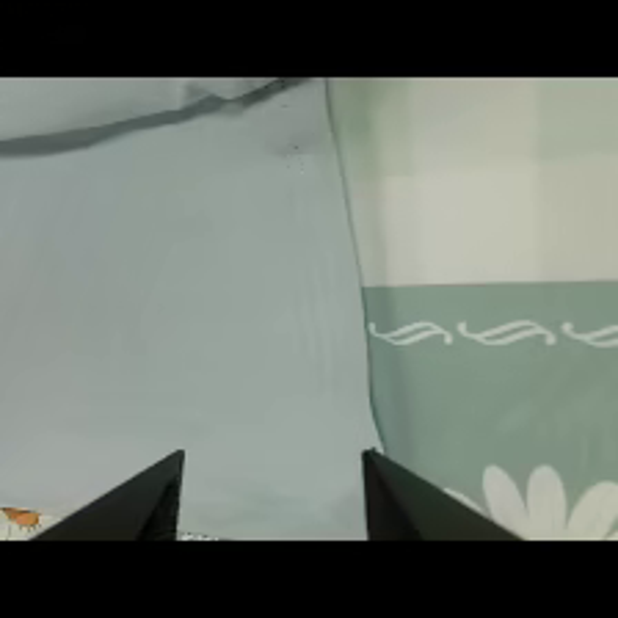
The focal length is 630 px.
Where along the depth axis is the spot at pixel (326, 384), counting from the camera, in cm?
Roughly 27.7 cm.
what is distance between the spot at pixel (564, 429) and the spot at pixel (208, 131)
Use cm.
I get 18.1 cm.
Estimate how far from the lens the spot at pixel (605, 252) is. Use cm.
21.3 cm from the camera.
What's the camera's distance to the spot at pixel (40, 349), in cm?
34.2 cm or so.
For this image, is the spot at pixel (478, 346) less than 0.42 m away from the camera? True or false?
True
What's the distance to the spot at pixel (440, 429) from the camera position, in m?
Roughly 0.264 m from the viewpoint.
